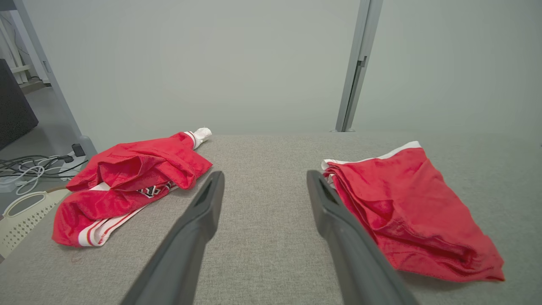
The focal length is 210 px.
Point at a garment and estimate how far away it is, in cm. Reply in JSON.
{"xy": [130, 175], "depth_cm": 27.4}
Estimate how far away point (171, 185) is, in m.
0.317
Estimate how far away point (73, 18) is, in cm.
56.0
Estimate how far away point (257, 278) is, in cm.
21.1
